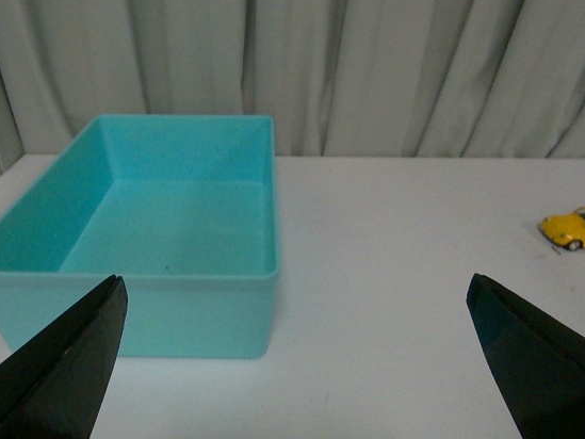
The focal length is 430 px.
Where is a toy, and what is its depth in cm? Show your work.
Pixel: (572, 228)
Endpoints: (565, 213), (569, 249)
Apparent size = √((569 − 565)² + (249 − 213)²) = 36 px
Real size ≈ 4.5 cm
Distance from the camera = focal length × real size ÷ apparent size = 430 × 4.5 ÷ 36 = 53.8 cm
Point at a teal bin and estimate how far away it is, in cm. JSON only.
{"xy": [141, 232], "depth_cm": 52.3}
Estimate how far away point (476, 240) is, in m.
0.53
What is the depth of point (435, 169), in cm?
69.1
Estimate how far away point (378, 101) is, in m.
0.61
